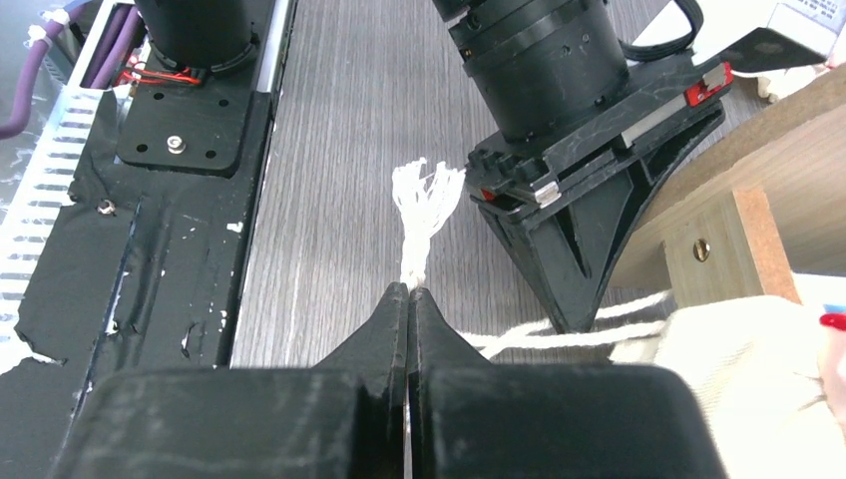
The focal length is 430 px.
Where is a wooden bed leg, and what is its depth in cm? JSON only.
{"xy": [723, 249], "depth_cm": 16.8}
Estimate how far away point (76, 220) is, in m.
0.241
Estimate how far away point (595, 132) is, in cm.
15.3
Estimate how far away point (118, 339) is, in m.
0.222
